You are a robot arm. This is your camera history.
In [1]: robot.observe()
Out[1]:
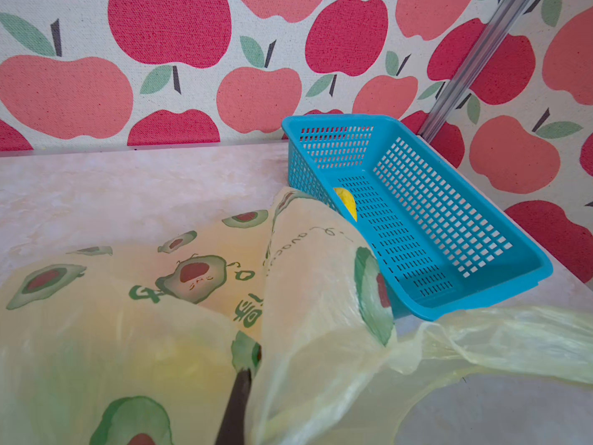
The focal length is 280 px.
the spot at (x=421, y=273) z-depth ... 19.0 inches
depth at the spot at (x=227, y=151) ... 21.2 inches
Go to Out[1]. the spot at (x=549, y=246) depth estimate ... 27.4 inches
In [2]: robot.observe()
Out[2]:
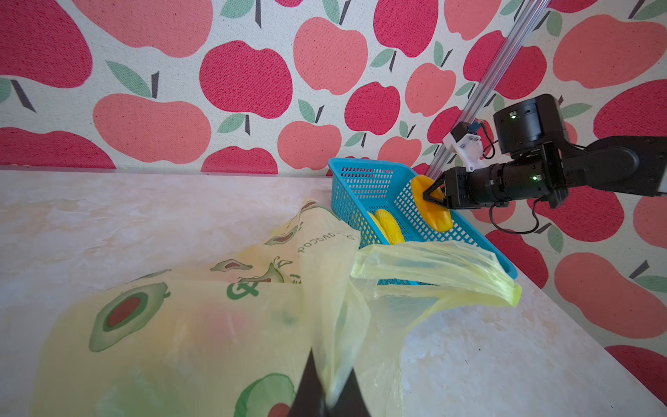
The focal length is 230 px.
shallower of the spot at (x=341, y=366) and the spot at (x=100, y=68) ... the spot at (x=341, y=366)
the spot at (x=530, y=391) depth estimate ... 14.6 inches
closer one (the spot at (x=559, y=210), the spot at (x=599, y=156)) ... the spot at (x=599, y=156)
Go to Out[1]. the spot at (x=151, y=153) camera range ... 18.6 inches
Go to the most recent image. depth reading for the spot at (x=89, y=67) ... 14.6 inches
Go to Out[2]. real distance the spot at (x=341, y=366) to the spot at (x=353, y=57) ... 23.6 inches
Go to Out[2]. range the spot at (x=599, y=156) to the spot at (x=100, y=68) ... 26.7 inches
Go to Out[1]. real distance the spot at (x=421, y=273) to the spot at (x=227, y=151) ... 15.5 inches
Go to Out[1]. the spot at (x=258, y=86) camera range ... 21.6 inches
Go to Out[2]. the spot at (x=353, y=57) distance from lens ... 21.4 inches
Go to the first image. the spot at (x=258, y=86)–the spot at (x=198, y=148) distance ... 6.5 inches
